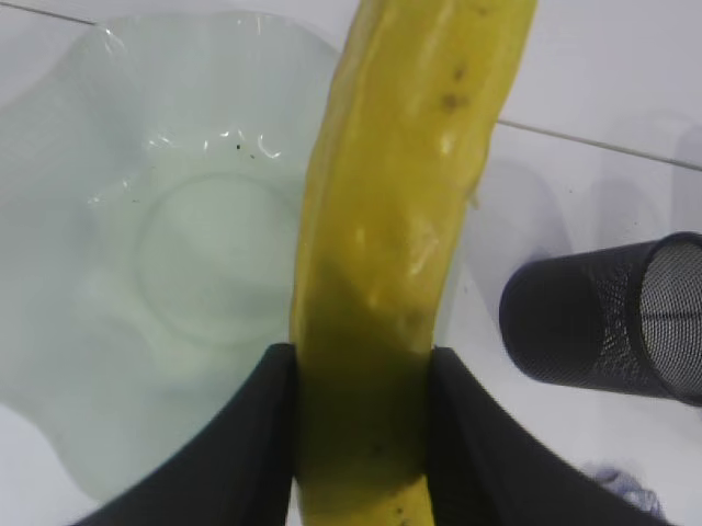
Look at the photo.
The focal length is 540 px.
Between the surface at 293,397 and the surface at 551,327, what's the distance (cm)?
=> Roughly 23.4 cm in a straight line.
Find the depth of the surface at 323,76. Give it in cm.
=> The surface at 323,76 sits about 26.9 cm away.
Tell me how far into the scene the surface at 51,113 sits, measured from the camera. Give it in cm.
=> It's roughly 21.9 cm from the lens.
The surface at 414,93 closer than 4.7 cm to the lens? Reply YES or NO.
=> NO
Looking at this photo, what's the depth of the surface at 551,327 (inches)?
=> Estimated at 11.9 in.
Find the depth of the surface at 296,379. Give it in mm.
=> Looks like 105 mm.
